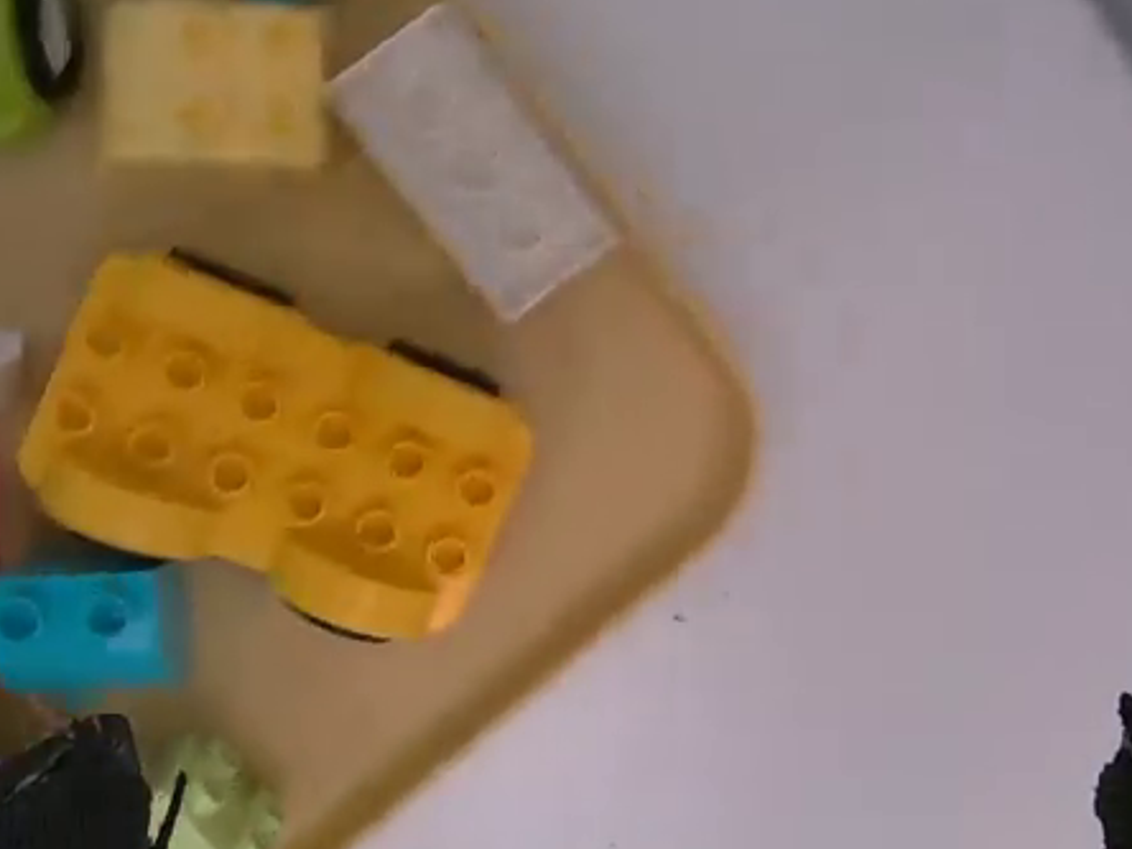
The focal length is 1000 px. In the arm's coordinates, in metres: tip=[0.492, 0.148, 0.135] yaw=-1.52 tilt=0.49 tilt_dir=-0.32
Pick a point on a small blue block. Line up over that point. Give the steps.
Small blue block: at (87, 628)
Going straight down, the gripper lands at: (505, 559)
Gap right in the picture ≈ -0.084 m
Gap up in the picture ≈ -0.007 m
Picture right, in the arm's axes = (cos(yaw), sin(yaw)) = (cos(-1.52), sin(-1.52)) = (0.051, -0.999)
Picture up, in the arm's axes = (-sin(yaw), cos(yaw)) = (0.999, 0.051)
Move = gap right × picture right + gap up × picture up = -0.084 × (0.051, -0.999) + (-0.007) × (0.999, 0.051) = (-0.011, 0.084) m
Goal = tip + move = (0.492, 0.148) + (-0.011, 0.084) = (0.481, 0.232) m
Length of the move = √((-0.011)² + 0.084²) = 0.085 m
Lined up before moving (within 0.02 m)? 0.085 ≥ 0.02, so no
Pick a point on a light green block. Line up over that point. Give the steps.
Light green block: at (215, 842)
Going straight down, the gripper lands at: (505, 559)
Gap right in the picture ≈ -0.063 m
Gap up in the picture ≈ -0.055 m
Picture right, in the arm's axes = (cos(yaw), sin(yaw)) = (cos(-1.52), sin(-1.52)) = (0.051, -0.999)
Picture up, in the arm's axes = (-sin(yaw), cos(yaw)) = (0.999, 0.051)
Move = gap right × picture right + gap up × picture up = -0.063 × (0.051, -0.999) + (-0.055) × (0.999, 0.051) = (-0.058, 0.060) m
Goal = tip + move = (0.492, 0.148) + (-0.058, 0.060) = (0.434, 0.208) m
Length of the move = √((-0.058)² + 0.060²) = 0.083 m
Lined up before moving (within 0.02 m)? 0.083 ≥ 0.02, so no
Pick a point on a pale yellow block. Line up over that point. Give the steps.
Pale yellow block: at (215, 82)
Going straight down, the gripper lands at: (505, 559)
Gap right in the picture ≈ -0.061 m
Gap up in the picture ≈ 0.103 m
Picture right, in the arm's axes = (cos(yaw), sin(yaw)) = (cos(-1.52), sin(-1.52)) = (0.051, -0.999)
Picture up, in the arm's axes = (-sin(yaw), cos(yaw)) = (0.999, 0.051)
Move = gap right × picture right + gap up × picture up = -0.061 × (0.051, -0.999) + 0.103 × (0.999, 0.051) = (0.100, 0.066) m
Goal = tip + move = (0.492, 0.148) + (0.100, 0.066) = (0.592, 0.214) m
Length of the move = √(0.100² + 0.066²) = 0.120 m
Lined up before moving (within 0.02 m)? 0.120 ≥ 0.02, so no
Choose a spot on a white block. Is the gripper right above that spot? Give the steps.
White block: at (475, 161)
Going straight down, the gripper lands at: (505, 559)
Gap right in the picture ≈ -0.007 m
Gap up in the picture ≈ 0.091 m
Picture right, in the arm's axes = (cos(yaw), sin(yaw)) = (cos(-1.52), sin(-1.52)) = (0.051, -0.999)
Picture up, in the arm's axes = (-sin(yaw), cos(yaw)) = (0.999, 0.051)
Move = gap right × picture right + gap up × picture up = -0.007 × (0.051, -0.999) + 0.091 × (0.999, 0.051) = (0.091, 0.012) m
Goal = tip + move = (0.492, 0.148) + (0.091, 0.012) = (0.583, 0.160) m
Length of the move = √(0.091² + 0.012²) = 0.092 m
Lined up (within 0.02 m)? 0.092 ≥ 0.02, so no
